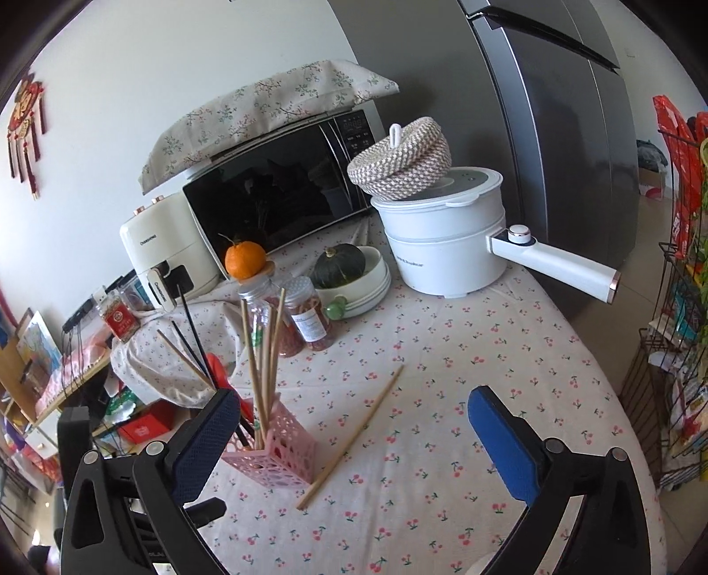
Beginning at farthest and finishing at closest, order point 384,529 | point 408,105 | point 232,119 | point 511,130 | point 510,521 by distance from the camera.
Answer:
point 408,105, point 232,119, point 511,130, point 384,529, point 510,521

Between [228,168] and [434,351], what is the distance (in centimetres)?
53.7

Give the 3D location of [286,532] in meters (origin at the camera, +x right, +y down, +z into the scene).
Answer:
(-0.077, 0.247, 0.223)

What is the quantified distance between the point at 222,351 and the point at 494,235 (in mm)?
686

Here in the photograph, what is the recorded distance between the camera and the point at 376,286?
1.562 feet

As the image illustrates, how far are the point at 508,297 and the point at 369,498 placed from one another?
0.364m

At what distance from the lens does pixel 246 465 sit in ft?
0.783

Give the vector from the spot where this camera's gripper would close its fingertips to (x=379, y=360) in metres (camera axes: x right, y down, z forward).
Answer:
(0.033, 0.036, 0.273)

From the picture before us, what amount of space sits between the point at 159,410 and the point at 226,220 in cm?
82.3

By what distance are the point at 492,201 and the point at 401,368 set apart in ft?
0.932

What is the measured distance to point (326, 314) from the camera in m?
0.436

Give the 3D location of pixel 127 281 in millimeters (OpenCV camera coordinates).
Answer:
(-716, -94, 629)

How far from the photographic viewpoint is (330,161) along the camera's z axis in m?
0.546

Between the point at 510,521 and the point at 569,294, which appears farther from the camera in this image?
the point at 569,294

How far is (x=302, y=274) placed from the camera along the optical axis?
2.211ft

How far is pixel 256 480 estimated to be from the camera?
26.5cm

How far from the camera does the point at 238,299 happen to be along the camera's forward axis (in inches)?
25.37

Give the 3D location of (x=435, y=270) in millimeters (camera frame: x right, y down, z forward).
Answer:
(127, -66, 420)

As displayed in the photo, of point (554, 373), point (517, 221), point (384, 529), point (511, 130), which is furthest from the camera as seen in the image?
point (517, 221)

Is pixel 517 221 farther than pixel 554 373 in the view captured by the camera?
Yes

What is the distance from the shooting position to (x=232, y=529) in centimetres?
23.3

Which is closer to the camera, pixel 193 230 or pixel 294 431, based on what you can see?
pixel 294 431

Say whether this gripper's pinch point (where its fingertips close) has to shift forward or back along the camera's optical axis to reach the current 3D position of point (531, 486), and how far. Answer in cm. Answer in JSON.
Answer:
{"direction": "back", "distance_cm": 7.4}

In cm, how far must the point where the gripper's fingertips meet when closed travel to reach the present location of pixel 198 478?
8.4

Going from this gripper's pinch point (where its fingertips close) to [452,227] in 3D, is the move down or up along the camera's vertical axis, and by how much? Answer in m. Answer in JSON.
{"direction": "up", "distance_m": 0.157}

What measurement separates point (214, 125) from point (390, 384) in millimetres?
589

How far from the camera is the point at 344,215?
620mm
